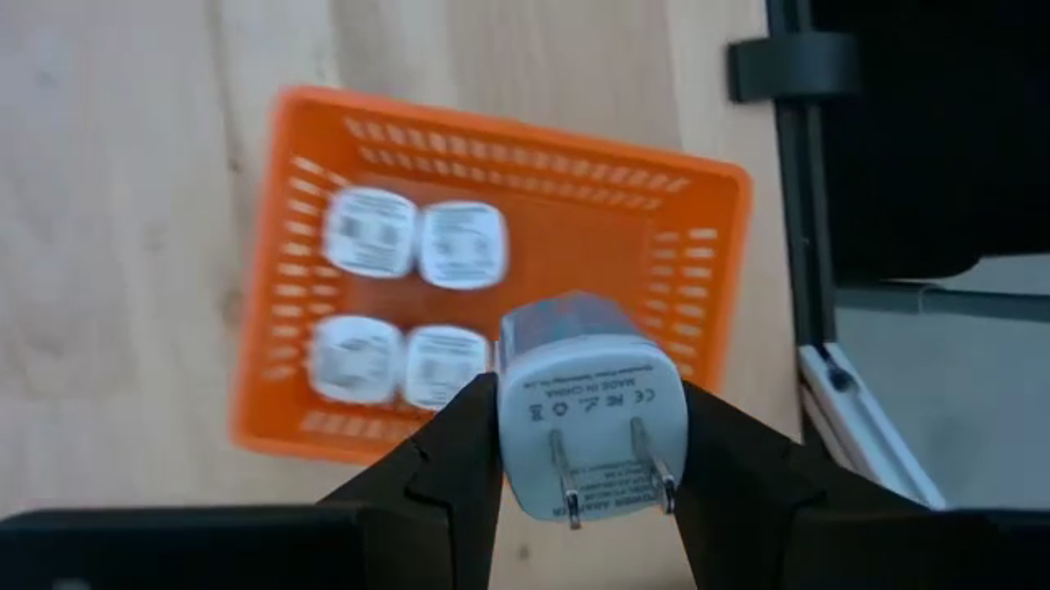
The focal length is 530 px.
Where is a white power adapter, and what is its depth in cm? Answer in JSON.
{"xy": [593, 394], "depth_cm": 8.0}
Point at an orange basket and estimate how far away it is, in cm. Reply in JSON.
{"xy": [625, 213], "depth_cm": 22.2}
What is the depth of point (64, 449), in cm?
20.7
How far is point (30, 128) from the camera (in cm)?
19.9
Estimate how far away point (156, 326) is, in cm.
20.7
